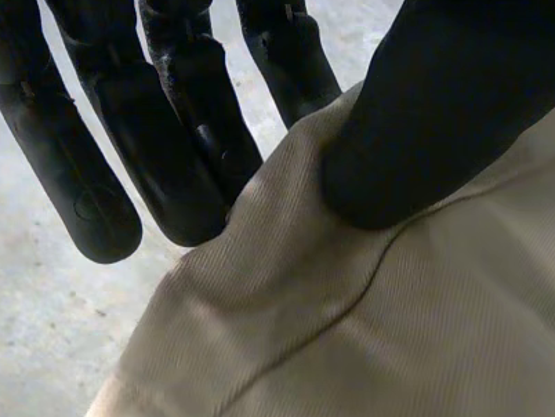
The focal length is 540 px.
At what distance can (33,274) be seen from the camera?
2.566 feet

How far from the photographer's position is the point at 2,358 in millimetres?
713

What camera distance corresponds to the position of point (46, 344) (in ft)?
2.38

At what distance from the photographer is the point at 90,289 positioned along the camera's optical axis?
773 millimetres

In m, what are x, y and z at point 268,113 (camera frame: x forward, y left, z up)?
(0.965, 0.017, 0.164)

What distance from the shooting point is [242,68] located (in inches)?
40.15

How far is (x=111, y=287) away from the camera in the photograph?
77.5 centimetres

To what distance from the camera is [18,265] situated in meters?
0.79

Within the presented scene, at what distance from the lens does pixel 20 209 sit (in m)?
0.84

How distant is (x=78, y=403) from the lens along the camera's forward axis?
0.69 m
